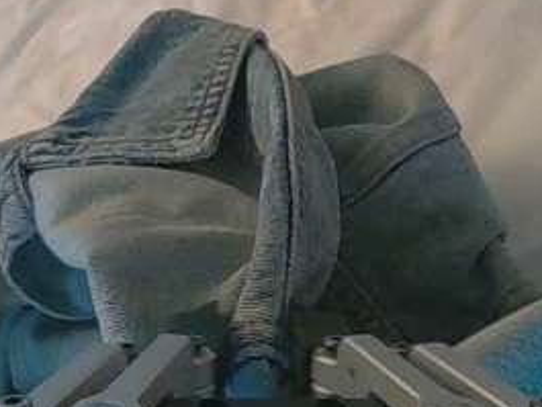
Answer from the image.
Question: Depth to the point at (440, 54), please.
Answer: about 53.7 centimetres

Question: depth of the point at (467, 293)
Answer: about 32.3 centimetres

Question: Distance of the point at (215, 103) from the lens?
Answer: about 30.1 centimetres

Question: Distance of the point at (440, 54) relative to the point at (215, 103)?
Answer: about 27.8 centimetres

Question: Compared to the point at (295, 50), how much farther from the lens is the point at (123, 23)?
Answer: about 13.7 centimetres

Question: Distance, the point at (467, 293) to the point at (115, 109)?
Answer: about 15.6 centimetres

